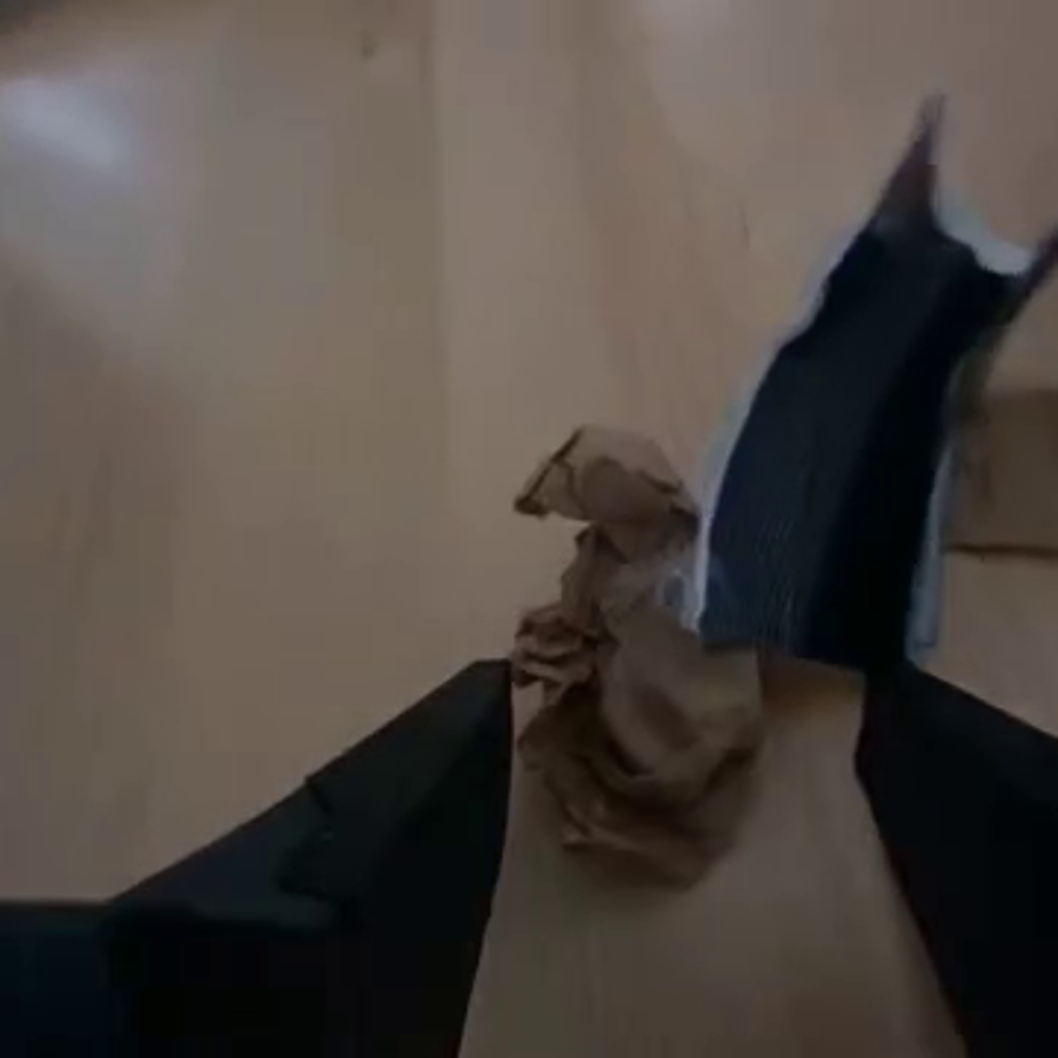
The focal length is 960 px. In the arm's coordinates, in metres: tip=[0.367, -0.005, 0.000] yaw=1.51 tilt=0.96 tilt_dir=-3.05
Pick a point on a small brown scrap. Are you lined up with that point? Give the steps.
Small brown scrap: at (624, 662)
Spot straight below the gripper: (702, 703)
Error right in the picture ≈ -0.007 m
Error up in the picture ≈ 0.002 m
Picture right, in the arm's axes = (cos(yaw), sin(yaw)) = (cos(1.51), sin(1.51)) = (0.061, 0.998)
Picture up, in the arm's axes = (-sin(yaw), cos(yaw)) = (-0.998, 0.061)
Move = error right × picture right + error up × picture up = -0.007 × (0.061, 0.998) + 0.002 × (-0.998, 0.061) = (-0.002, -0.007) m
Target = tip + move = (0.367, -0.005) + (-0.002, -0.007) = (0.365, -0.012) m
Length of the move = √((-0.002)² + (-0.007)²) = 0.007 m
Lined up (within 0.02 m)? 0.007 < 0.02, so yes
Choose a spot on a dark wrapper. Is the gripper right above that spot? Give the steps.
Dark wrapper: at (847, 483)
Spot straight below the gripper: (702, 703)
Error right in the picture ≈ 0.019 m
Error up in the picture ≈ 0.018 m
Picture right, in the arm's axes = (cos(yaw), sin(yaw)) = (cos(1.51), sin(1.51)) = (0.061, 0.998)
Picture up, in the arm's axes = (-sin(yaw), cos(yaw)) = (-0.998, 0.061)
Move = error right × picture right + error up × picture up = 0.019 × (0.061, 0.998) + 0.018 × (-0.998, 0.061) = (-0.017, 0.020) m
Target = tip + move = (0.367, -0.005) + (-0.017, 0.020) = (0.350, 0.015) m
Length of the move = √((-0.017)² + 0.020²) = 0.026 m
Lined up (within 0.02 m)? 0.026 ≥ 0.02, so no
